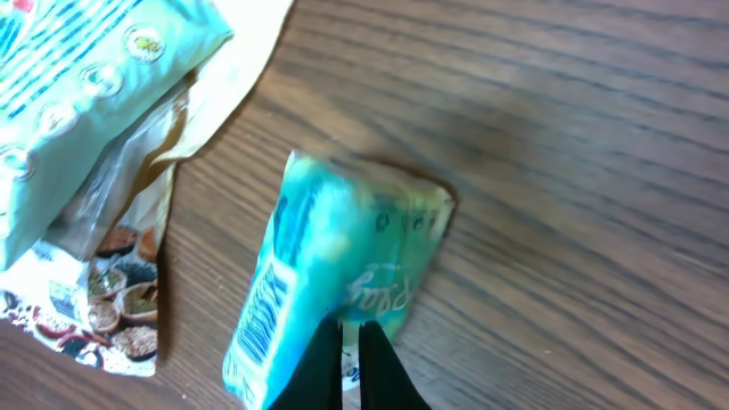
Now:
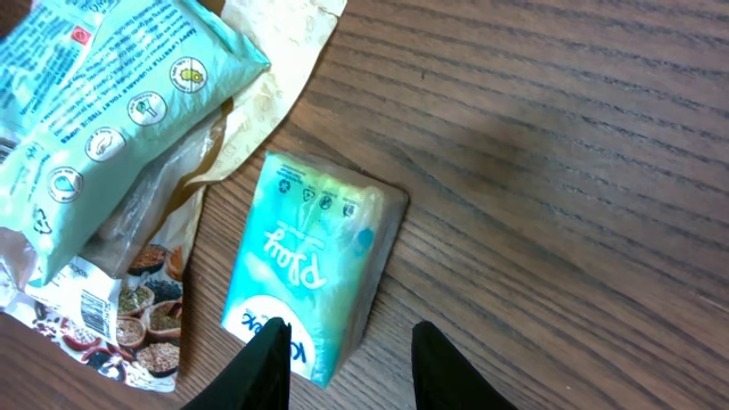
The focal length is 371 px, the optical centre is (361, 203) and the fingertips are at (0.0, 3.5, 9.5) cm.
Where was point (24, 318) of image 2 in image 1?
out of view
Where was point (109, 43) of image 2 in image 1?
[55, 10]
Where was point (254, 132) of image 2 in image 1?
[220, 105]
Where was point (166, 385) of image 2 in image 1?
[146, 369]
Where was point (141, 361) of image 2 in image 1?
[118, 346]
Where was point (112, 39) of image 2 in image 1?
[57, 5]
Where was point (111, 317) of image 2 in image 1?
[80, 301]
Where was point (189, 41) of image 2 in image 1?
[142, 6]
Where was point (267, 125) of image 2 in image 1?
[233, 98]
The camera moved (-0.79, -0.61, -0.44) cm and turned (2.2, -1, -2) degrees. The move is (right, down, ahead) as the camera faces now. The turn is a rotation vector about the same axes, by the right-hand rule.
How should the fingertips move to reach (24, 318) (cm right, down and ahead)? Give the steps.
Match in image 1: out of view, so can't triangulate
Estimated depth ≈ 18.0 cm
Right of the camera ≈ -16.6 cm
Down from the camera ≈ 5.7 cm
Offset = (right, down, depth) - fingertips = (-16.6, 5.7, 18.0) - (0.0, 3.5, 9.5) = (-16.6, 2.2, 8.5) cm
Is that point where the fingertips would close? no
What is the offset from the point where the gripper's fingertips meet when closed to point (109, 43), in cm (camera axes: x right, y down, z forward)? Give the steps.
Match in image 1: (55, 10)
Lens distortion: small
Corrected for the turn = (55, 10) rotated by (-2.2, 1, 2) degrees = (78, 20)
Disparity in x = 78 - 109 = -31 px
Pixels from centre = 78 - 361 = -283 px
Depth = (focal length · move right - pixels from centre · move ahead) / disparity = (371 · (-0.79) - (-283) · (-0.44)) / (-31) = (-293.09 - 124.52) / (-31) = -417.61 / (-31) = 13.5 cm
Right of the camera ≈ -9.3 cm
Down from the camera ≈ -5.9 cm
Offset = (right, down, depth) - fingertips = (-9.3, -5.9, 13.5) - (0.0, 3.5, 9.5) = (-9.3, -9.4, 4.0) cm
Is that point where the fingertips would close? no
